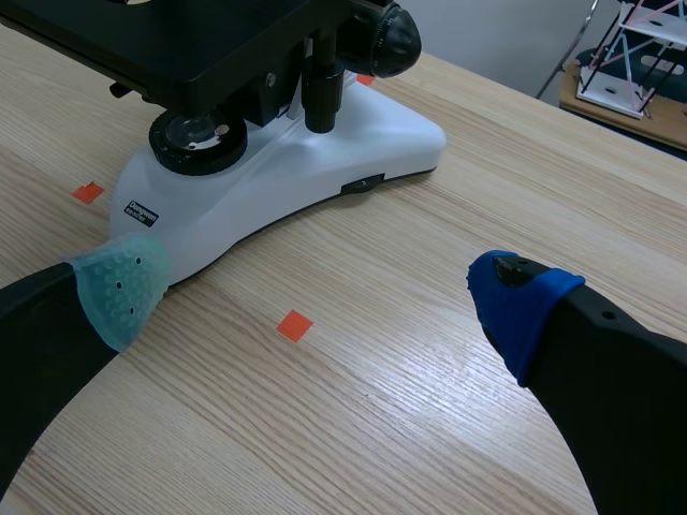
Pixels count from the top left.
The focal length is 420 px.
The range from the camera to point 268,481 is 9.8 inches.
Between point 391,157 and point 334,282, the distance is 4.7 inches.
As the crow flies, point 563,186 to point 465,172 is 3.9 inches.
